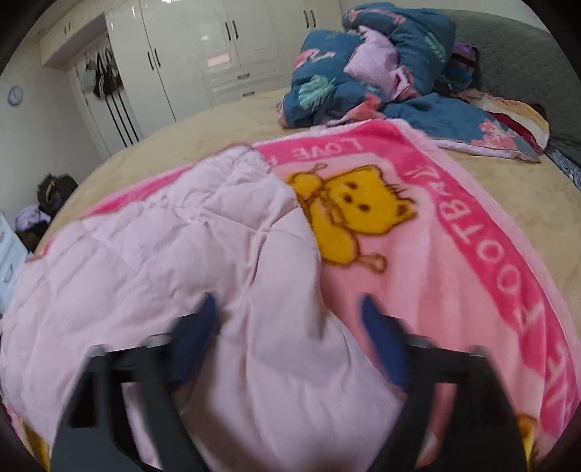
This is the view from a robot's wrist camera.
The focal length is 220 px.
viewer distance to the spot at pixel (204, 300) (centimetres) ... 10.1
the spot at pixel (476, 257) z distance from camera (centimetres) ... 16.6
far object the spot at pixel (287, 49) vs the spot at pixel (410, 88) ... spot at pixel (287, 49)
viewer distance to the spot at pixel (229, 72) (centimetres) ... 169.3
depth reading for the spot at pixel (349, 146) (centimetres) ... 37.7
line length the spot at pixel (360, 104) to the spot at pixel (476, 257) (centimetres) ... 43.7
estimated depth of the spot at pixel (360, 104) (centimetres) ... 44.1
